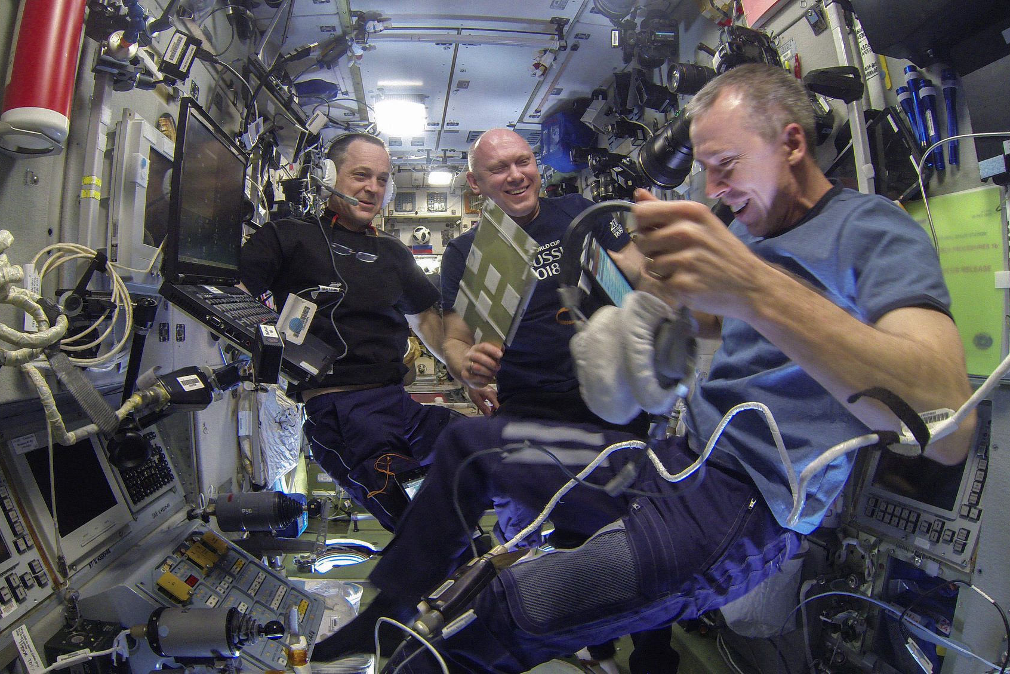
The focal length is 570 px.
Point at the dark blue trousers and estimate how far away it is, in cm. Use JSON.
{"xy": [370, 441], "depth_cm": 128.1}
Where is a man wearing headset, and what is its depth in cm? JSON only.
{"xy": [357, 328], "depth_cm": 145.5}
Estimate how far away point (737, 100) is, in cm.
86.2
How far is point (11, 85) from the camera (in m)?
0.859
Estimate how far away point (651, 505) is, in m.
0.758
